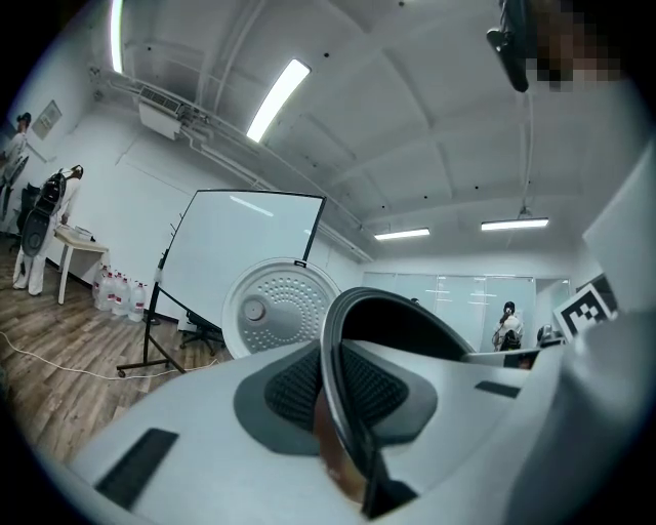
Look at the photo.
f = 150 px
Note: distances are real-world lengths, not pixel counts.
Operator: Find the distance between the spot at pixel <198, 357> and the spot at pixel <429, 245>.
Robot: 5.05 m
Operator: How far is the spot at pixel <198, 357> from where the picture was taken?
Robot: 1.35 m
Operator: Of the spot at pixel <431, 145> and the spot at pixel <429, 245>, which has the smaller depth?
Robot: the spot at pixel <431, 145>
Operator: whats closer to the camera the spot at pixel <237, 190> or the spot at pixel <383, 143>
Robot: the spot at pixel <237, 190>
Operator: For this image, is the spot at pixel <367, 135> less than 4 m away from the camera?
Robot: yep
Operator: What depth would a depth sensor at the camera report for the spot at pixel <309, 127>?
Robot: 2.11 m
